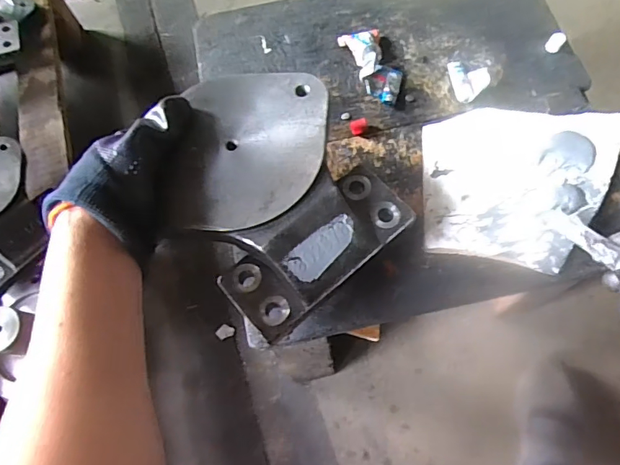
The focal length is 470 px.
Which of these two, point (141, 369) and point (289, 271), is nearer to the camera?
point (141, 369)

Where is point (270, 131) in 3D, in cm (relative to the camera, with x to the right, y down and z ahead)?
(-3.0, -7.4, 35.0)

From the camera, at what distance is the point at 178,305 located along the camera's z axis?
695mm

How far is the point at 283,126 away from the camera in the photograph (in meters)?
0.350

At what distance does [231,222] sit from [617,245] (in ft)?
0.925

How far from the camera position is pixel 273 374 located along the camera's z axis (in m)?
0.650

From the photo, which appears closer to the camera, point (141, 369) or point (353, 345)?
point (141, 369)

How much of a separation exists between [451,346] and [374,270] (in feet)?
1.143

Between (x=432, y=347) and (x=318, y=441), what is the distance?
20.4 centimetres

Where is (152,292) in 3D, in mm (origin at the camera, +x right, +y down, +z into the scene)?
(-226, 87, 682)

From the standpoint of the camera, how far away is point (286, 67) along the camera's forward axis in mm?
462

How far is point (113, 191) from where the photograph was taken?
11.66 inches

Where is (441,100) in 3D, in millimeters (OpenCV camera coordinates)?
(123, -123, 442)

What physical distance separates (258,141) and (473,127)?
0.198 meters

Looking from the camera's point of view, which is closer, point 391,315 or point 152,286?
point 391,315

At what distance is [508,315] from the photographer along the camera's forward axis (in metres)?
0.639

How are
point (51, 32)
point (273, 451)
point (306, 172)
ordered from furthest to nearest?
point (51, 32) → point (273, 451) → point (306, 172)

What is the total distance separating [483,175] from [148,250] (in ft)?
0.906

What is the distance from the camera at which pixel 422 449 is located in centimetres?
63.0

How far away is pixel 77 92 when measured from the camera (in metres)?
0.799

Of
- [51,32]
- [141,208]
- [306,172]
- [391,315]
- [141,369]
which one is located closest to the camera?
[141,369]

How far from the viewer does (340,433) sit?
628 millimetres
